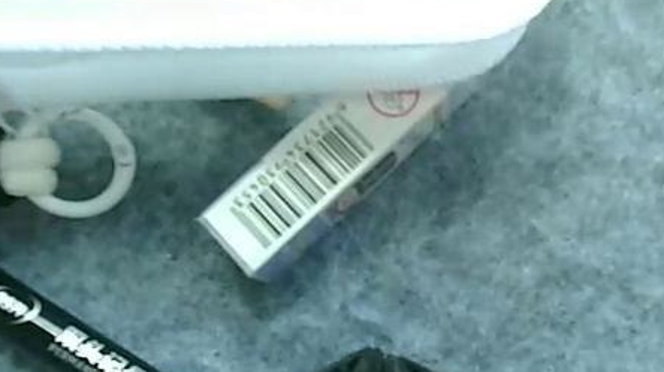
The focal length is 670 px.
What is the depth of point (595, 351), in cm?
13.4
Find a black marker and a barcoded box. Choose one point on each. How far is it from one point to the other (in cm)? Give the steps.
Black marker: at (84, 354), depth ~ 12.7 cm
Barcoded box: at (325, 175), depth ~ 12.5 cm
Offset in the image plane ~ 5.7 cm
Depth offset = 12.7 - 12.5 = 0.2 cm
Straight-line distance = sqrt(offset in the image plane**2 + depth offset**2) = sqrt(5.7**2 + 0.2**2) = 5.7 cm
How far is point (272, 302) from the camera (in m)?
0.137
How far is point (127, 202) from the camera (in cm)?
14.1
